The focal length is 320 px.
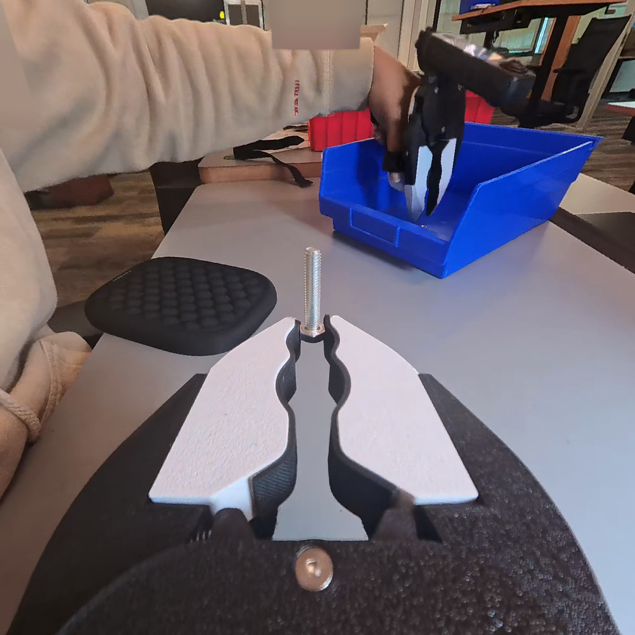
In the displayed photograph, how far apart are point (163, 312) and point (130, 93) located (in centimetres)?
23.4

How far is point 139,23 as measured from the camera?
0.349m

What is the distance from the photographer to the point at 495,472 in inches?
2.61

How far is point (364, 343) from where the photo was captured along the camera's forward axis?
10.9 cm

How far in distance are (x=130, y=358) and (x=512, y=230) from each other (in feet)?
1.475

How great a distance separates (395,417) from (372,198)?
1.569 feet

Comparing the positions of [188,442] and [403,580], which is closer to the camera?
[403,580]

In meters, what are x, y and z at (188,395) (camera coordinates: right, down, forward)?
(-0.035, 0.022, 0.086)

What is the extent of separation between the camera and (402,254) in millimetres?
385

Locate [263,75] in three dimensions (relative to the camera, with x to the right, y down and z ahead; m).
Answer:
(-0.061, -0.270, 0.388)

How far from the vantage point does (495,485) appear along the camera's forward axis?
63 millimetres

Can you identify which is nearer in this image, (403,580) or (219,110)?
(403,580)

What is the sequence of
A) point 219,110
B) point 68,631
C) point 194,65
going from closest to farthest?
point 68,631, point 194,65, point 219,110

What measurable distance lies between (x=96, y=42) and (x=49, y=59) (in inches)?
1.93

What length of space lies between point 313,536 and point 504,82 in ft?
1.293

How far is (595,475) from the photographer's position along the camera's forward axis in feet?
0.616

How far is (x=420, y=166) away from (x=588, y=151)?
0.726 ft

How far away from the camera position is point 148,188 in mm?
3392

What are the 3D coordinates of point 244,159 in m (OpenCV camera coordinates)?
(-0.156, -0.329, 0.717)

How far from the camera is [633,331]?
290 millimetres

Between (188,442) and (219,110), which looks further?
(219,110)

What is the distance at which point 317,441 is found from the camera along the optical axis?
20.9 cm

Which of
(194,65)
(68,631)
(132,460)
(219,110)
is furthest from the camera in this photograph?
(219,110)
